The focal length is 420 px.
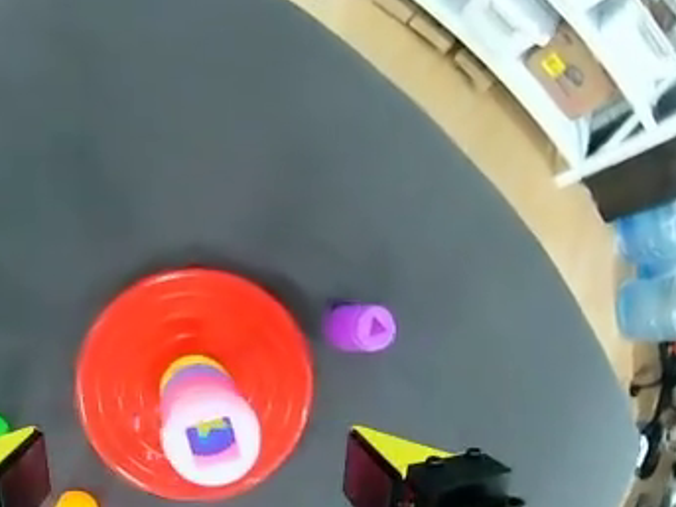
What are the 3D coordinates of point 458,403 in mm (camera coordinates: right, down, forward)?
(118, 132, 360)

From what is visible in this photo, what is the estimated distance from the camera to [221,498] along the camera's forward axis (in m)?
0.249

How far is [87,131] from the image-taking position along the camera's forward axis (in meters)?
0.282

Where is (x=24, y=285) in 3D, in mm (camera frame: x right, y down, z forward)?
(-228, 20, 244)

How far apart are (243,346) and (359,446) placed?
18.1cm

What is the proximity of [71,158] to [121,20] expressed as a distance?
0.152m

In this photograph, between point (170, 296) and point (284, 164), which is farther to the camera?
point (284, 164)

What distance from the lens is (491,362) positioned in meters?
0.382

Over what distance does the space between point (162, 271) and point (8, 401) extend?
6.28 inches

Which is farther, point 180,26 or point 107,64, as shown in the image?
point 180,26

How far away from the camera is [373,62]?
1286mm

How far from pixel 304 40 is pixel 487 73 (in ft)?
4.100

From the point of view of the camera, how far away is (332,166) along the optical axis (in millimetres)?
353

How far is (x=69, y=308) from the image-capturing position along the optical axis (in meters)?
0.255

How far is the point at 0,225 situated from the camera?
0.244 metres

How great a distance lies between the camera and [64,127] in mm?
275

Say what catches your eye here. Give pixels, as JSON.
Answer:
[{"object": "pink cylinder", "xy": [209, 431]}]
